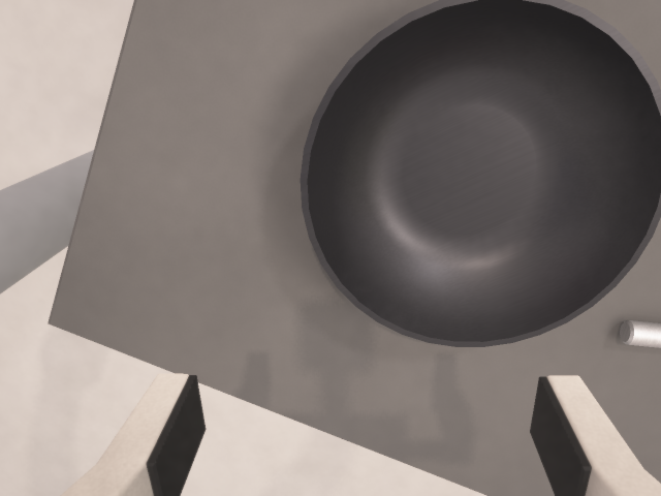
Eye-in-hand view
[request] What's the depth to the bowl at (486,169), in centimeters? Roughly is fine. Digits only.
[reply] 24
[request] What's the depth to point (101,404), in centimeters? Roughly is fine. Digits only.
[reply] 115
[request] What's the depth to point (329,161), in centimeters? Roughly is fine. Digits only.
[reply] 22
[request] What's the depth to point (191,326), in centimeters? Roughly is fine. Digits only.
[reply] 29
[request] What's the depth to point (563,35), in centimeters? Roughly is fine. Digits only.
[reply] 19
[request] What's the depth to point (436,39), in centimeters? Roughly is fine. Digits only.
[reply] 20
